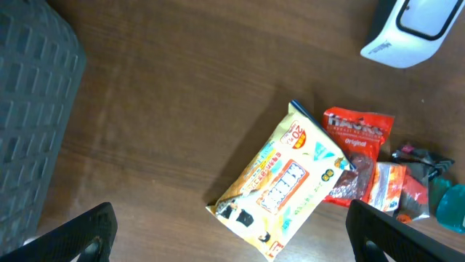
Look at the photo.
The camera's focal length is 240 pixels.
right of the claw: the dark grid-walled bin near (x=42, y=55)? no
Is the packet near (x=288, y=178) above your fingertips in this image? yes
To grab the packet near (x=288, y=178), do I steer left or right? right
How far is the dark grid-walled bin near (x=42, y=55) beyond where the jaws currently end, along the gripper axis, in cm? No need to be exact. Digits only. 18
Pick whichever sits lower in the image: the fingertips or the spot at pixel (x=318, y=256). the spot at pixel (x=318, y=256)
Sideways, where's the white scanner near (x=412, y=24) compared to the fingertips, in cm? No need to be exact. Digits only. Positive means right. 25
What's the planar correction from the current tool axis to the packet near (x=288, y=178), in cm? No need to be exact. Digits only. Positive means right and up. [8, -14]
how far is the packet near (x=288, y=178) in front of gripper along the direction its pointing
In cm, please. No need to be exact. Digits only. 21
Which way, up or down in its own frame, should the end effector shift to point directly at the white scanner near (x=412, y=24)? up
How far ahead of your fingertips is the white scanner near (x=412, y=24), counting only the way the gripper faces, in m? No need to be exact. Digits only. 0.29
